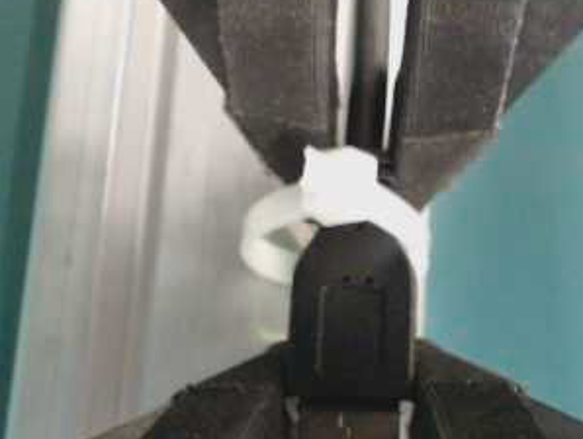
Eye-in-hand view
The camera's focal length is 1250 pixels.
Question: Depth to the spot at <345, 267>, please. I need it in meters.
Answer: 0.153 meters

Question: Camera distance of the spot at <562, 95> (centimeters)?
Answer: 22.8 centimeters

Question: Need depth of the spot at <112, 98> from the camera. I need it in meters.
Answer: 0.201 meters

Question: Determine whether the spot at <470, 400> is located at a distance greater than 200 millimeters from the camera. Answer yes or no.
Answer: no

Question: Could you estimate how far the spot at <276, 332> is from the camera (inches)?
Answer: 7.5 inches

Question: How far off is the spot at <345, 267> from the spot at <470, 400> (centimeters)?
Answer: 3.8 centimeters

